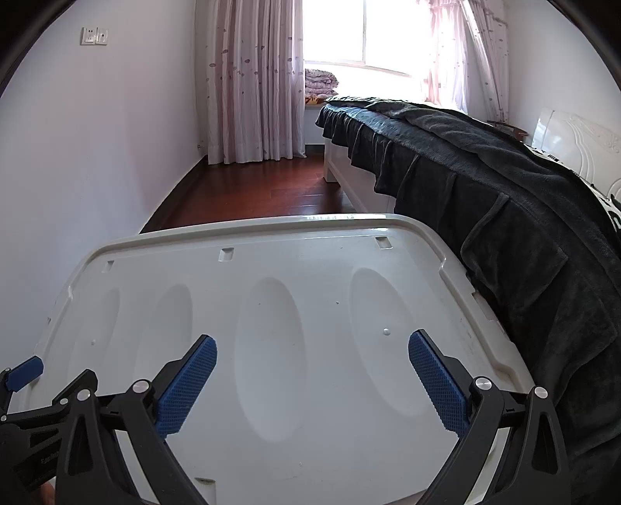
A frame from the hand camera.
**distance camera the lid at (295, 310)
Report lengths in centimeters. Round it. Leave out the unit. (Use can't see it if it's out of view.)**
25

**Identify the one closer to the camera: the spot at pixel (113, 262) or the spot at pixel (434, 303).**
spot at pixel (434, 303)

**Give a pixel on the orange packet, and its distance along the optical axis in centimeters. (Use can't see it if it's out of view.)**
can't see it

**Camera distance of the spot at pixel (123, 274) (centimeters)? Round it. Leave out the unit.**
28

